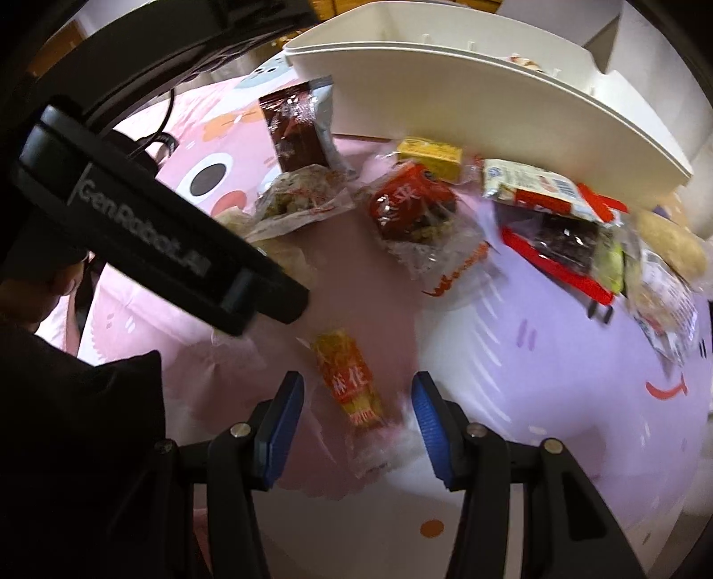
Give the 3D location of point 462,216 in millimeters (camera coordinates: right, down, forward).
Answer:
(56, -49, 134)

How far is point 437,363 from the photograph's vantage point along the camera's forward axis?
13.2 cm

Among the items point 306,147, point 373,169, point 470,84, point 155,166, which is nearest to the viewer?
point 470,84

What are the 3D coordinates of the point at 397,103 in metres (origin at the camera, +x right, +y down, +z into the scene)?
(0.026, -0.135, 0.144)

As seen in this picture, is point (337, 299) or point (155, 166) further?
point (155, 166)

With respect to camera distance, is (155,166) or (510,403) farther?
(155,166)

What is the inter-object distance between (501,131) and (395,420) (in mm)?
186

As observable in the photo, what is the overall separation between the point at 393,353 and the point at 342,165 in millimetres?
126

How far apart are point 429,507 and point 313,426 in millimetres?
76

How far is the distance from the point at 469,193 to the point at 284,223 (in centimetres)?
12.0

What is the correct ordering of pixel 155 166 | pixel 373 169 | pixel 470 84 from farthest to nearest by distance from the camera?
pixel 155 166 → pixel 373 169 → pixel 470 84

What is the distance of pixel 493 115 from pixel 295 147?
13.0 cm

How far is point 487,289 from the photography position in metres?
0.140

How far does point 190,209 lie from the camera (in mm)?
56

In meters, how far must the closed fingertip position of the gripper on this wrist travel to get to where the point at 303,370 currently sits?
0.032

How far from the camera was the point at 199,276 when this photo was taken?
65mm

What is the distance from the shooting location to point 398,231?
0.134 meters

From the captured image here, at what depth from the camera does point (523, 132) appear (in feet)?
0.411

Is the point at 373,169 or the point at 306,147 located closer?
the point at 306,147

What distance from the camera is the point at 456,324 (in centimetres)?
13.7

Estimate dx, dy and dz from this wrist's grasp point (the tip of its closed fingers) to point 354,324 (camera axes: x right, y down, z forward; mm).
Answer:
(-3, -27, 15)

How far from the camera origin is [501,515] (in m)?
0.043

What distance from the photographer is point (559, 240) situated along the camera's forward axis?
11.8cm

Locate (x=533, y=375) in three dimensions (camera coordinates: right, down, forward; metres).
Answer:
(0.094, 0.037, 0.122)

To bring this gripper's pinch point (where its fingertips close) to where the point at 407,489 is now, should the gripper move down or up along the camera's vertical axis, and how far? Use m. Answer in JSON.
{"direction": "down", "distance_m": 0.056}

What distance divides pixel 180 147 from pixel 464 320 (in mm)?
360

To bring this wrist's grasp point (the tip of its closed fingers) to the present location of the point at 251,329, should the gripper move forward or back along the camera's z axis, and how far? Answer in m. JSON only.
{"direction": "forward", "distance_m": 0.023}
